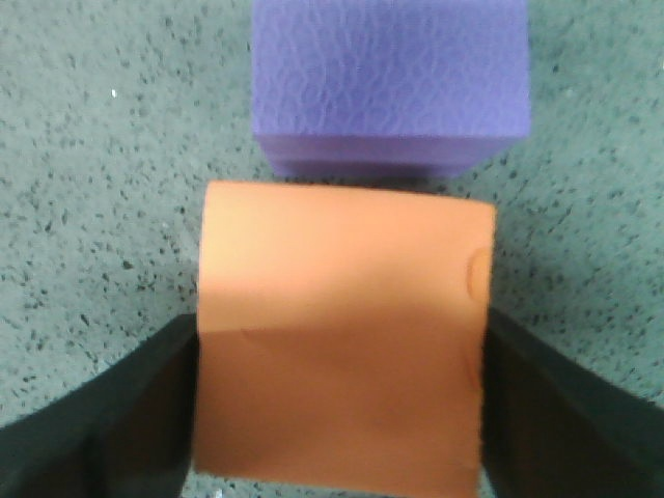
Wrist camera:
(1) How much distance separates the camera from the spot at column 109, row 283, in inches? Round it.
Solution: 6 inches
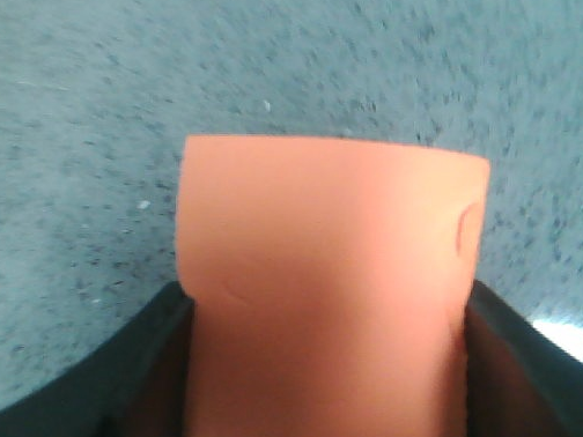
(2) How much distance separates the camera from the spot at column 179, row 61, in inches? Round it.
Solution: 9 inches
